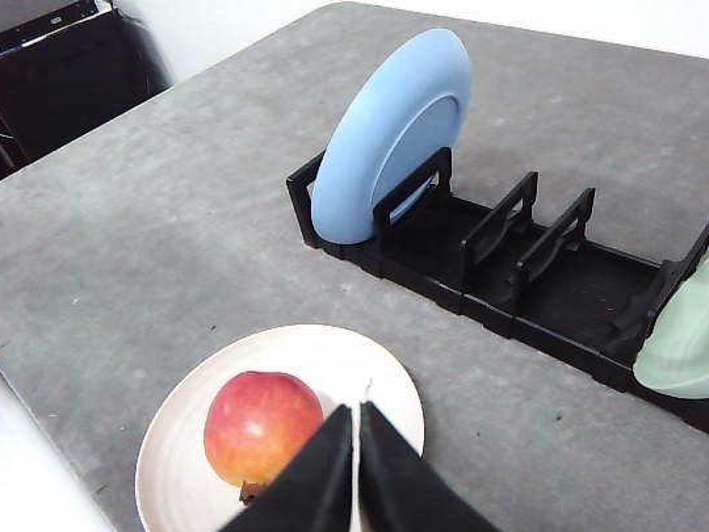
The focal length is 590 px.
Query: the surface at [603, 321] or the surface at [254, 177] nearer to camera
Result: surface at [603, 321]
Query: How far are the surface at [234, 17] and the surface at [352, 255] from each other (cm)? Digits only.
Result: 101.5
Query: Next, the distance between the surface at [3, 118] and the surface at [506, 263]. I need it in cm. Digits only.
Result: 150.9
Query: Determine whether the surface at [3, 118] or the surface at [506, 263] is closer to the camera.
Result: surface at [506, 263]
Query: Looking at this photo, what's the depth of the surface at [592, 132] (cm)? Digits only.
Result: 64.4
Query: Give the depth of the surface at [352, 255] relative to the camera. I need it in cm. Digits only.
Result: 55.2
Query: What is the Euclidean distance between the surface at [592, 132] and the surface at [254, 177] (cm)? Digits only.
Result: 38.1
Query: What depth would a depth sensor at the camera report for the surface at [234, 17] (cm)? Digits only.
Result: 136.1
